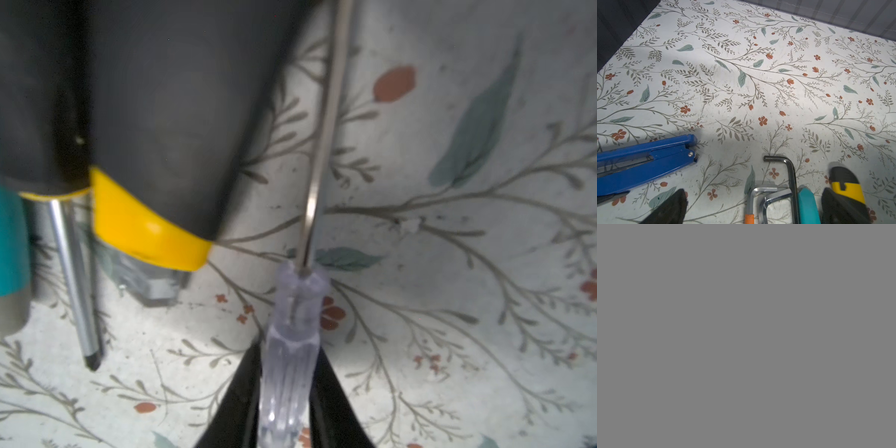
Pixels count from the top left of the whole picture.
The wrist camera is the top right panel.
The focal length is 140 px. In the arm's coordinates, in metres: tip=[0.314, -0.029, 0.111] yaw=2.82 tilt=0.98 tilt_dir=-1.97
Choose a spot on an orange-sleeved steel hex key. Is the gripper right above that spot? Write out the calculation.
Orange-sleeved steel hex key: pixel (749, 220)
Spot straight below the gripper: (743, 198)
Gap right in the picture ≈ 0.007 m
Gap up in the picture ≈ -0.022 m
Picture right, in the arm's axes = (cos(yaw), sin(yaw)) = (cos(2.82), sin(2.82)) = (-0.949, 0.316)
Picture up, in the arm's axes = (-sin(yaw), cos(yaw)) = (-0.316, -0.949)
Move = gap right * picture right + gap up * picture up = 0.007 * (-0.949, 0.316) + (-0.022) * (-0.316, -0.949) = (0.000, 0.023) m
Goal = tip + move = (0.314, -0.029) + (0.000, 0.023) = (0.314, -0.006) m
Length of the move = sqrt(0.000^2 + 0.023^2) = 0.023 m
Lined up (within 0.02 m)? 0.023 >= 0.02, so no
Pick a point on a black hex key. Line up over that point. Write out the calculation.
Black hex key: pixel (790, 175)
Spot straight below the gripper: (743, 198)
Gap right in the picture ≈ 0.068 m
Gap up in the picture ≈ 0.027 m
Picture right, in the arm's axes = (cos(yaw), sin(yaw)) = (cos(2.82), sin(2.82)) = (-0.949, 0.316)
Picture up, in the arm's axes = (-sin(yaw), cos(yaw)) = (-0.316, -0.949)
Move = gap right * picture right + gap up * picture up = 0.068 * (-0.949, 0.316) + 0.027 * (-0.316, -0.949) = (-0.073, -0.004) m
Goal = tip + move = (0.314, -0.029) + (-0.073, -0.004) = (0.241, -0.033) m
Length of the move = sqrt((-0.073)^2 + (-0.004)^2) = 0.073 m
Lined up to begin with (within 0.02 m)? 0.073 >= 0.02, so no
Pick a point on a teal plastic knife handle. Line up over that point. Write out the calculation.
Teal plastic knife handle: pixel (809, 211)
Spot straight below the gripper: (743, 198)
Gap right in the picture ≈ 0.085 m
Gap up in the picture ≈ -0.015 m
Picture right, in the arm's axes = (cos(yaw), sin(yaw)) = (cos(2.82), sin(2.82)) = (-0.949, 0.316)
Picture up, in the arm's axes = (-sin(yaw), cos(yaw)) = (-0.316, -0.949)
Move = gap right * picture right + gap up * picture up = 0.085 * (-0.949, 0.316) + (-0.015) * (-0.316, -0.949) = (-0.076, 0.041) m
Goal = tip + move = (0.314, -0.029) + (-0.076, 0.041) = (0.238, 0.012) m
Length of the move = sqrt((-0.076)^2 + 0.041^2) = 0.086 m
Lined up to begin with (within 0.02 m)? 0.086 >= 0.02, so no
